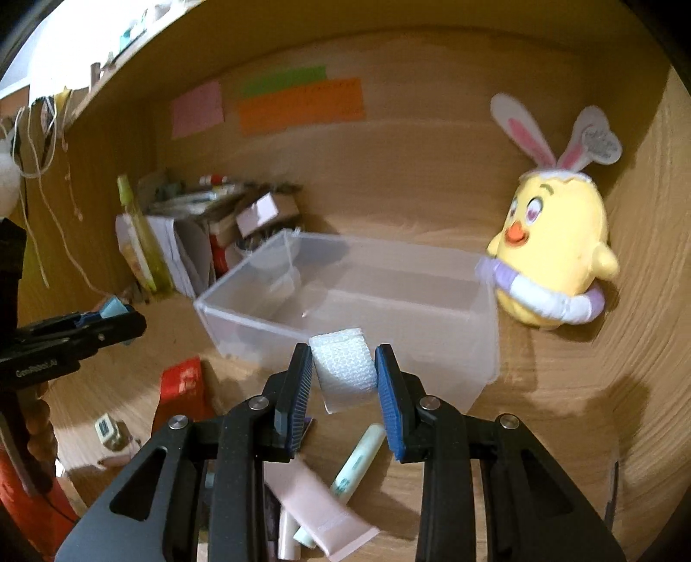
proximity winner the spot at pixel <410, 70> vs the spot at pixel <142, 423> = spot at pixel <142, 423>
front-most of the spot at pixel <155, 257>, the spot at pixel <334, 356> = spot at pixel <334, 356>
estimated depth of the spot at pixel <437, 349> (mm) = 254
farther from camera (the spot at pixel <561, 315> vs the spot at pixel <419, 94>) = spot at pixel <419, 94>
